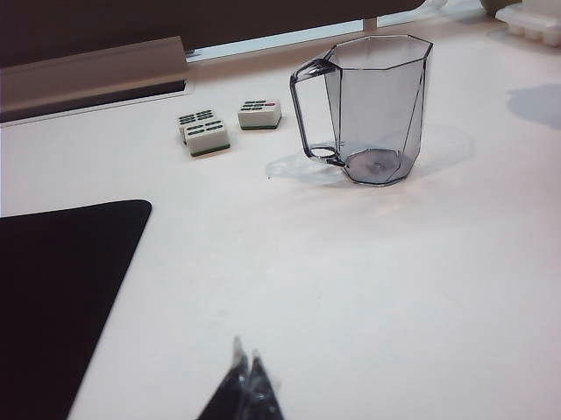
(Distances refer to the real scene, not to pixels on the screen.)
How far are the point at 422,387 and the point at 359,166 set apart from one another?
185mm

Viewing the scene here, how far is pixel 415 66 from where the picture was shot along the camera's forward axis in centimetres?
27.5

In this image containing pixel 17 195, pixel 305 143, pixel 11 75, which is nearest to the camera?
pixel 305 143

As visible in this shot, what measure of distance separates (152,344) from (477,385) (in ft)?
0.598

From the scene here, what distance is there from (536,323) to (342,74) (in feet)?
0.652

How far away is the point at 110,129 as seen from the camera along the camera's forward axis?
1.699 ft

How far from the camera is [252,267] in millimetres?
285

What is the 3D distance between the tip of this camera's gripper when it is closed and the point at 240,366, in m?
0.139

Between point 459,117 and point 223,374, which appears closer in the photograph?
point 223,374

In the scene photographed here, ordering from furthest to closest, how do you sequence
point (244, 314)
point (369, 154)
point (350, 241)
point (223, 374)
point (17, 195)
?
point (17, 195) → point (369, 154) → point (350, 241) → point (244, 314) → point (223, 374)

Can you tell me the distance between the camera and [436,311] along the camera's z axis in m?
0.236

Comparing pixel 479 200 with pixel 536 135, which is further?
pixel 536 135

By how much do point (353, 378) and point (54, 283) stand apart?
8.91 inches

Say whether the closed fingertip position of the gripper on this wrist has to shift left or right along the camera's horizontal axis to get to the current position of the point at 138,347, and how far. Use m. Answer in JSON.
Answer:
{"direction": "left", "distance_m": 0.080}

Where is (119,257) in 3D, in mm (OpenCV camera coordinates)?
(-128, 38, 310)

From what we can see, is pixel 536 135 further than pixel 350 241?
Yes

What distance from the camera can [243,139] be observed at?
1.461 ft

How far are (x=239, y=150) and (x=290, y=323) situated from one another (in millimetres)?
232

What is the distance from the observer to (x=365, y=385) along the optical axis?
207mm

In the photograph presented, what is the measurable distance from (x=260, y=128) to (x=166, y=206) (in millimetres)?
157

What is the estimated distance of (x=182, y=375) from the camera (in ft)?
0.736

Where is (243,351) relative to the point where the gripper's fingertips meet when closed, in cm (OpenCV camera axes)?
(-1.6, 4.6, 13.6)

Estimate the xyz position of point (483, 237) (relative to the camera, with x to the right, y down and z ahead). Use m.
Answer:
(0.137, 0.020, 0.278)

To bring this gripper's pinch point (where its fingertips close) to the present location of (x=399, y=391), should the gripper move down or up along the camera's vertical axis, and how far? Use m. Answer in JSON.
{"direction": "down", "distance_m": 0.055}

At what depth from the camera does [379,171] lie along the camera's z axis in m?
0.335

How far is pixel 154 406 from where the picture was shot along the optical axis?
0.212 m

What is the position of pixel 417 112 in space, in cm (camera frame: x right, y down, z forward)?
(10.2, -7.4, 30.7)
